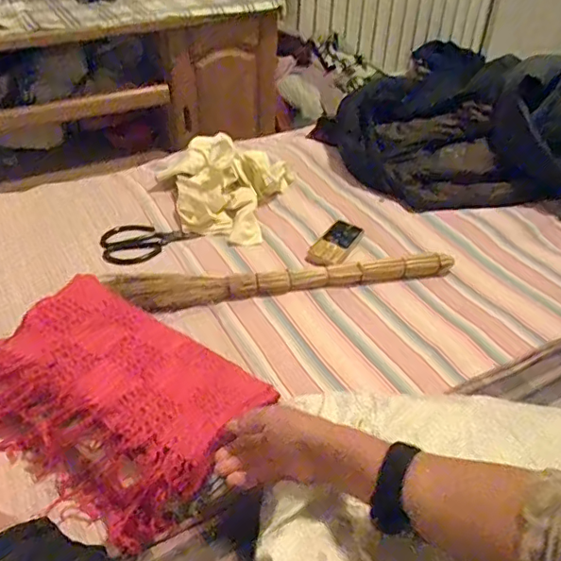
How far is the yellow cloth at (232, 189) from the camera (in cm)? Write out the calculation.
Edge pixels: (156, 178), (261, 229)
Actual size ≈ 21.8 cm
Size in pixels = √((261 − 156)² + (229 − 178)²) = 117 px
Focal length ≈ 540 px
Distance = focal length × actual size / size in pixels = 540 × 21.8 / 117 = 100.6 cm
